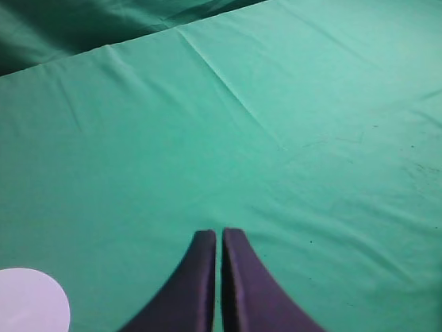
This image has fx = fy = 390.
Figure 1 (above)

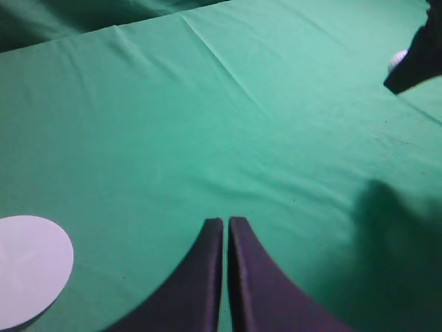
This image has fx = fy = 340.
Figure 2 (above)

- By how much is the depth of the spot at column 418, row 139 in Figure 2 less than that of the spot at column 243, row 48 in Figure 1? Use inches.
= 7
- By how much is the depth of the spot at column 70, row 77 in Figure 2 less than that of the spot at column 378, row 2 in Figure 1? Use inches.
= 8
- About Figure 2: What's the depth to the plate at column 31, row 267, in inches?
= 14
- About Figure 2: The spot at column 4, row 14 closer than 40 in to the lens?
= yep
